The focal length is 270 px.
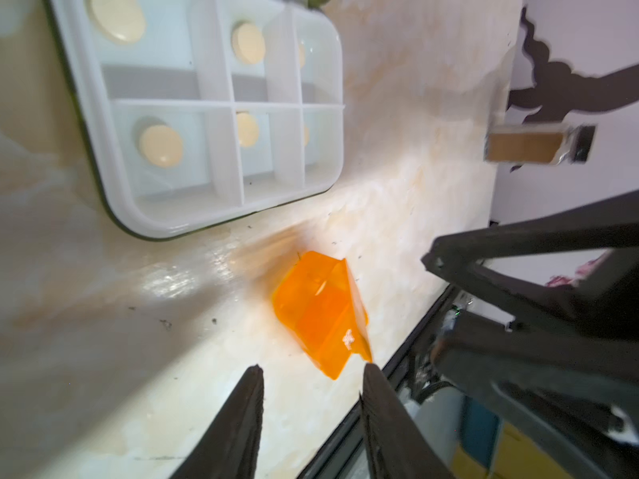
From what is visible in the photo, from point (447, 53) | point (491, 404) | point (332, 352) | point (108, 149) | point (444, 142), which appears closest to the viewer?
point (108, 149)

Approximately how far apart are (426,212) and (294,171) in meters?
0.197

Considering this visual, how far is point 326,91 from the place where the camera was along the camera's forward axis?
0.385 feet

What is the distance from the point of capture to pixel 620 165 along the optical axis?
17.57 inches

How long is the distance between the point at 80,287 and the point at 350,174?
132 millimetres

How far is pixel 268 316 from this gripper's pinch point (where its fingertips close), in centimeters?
4.4

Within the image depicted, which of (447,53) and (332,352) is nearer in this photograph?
(332,352)

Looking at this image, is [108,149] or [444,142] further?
[444,142]

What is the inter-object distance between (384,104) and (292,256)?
4.47 inches

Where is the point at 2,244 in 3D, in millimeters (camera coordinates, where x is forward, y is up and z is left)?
(60, -1, 76)

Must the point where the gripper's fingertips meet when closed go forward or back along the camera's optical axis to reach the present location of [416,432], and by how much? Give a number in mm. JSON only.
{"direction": "back", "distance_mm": 29}

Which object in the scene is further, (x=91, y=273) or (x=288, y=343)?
(x=288, y=343)

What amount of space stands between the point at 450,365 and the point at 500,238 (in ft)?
0.145

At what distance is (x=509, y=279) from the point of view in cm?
11.2

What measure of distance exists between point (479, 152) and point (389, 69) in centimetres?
25.8

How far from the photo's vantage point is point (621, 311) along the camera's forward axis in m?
0.102

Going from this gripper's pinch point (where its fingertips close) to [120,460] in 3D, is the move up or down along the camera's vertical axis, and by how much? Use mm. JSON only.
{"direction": "down", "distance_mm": 23}

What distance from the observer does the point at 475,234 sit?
9.8cm

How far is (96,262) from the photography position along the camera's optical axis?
2.96 inches

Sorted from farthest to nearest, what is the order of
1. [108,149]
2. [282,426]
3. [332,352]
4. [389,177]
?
[389,177] → [282,426] → [332,352] → [108,149]

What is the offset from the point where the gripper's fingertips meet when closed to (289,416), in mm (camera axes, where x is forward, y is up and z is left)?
(64, -50, 14)

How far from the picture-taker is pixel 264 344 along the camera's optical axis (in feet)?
0.438

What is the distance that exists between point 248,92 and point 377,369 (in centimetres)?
10.5

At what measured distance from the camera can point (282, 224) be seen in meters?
0.127

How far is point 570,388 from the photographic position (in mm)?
67

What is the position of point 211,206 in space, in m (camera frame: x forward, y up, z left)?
(0.085, 0.010, 0.035)

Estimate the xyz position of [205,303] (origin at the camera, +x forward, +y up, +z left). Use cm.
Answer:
(10.5, -2.3, 4.5)
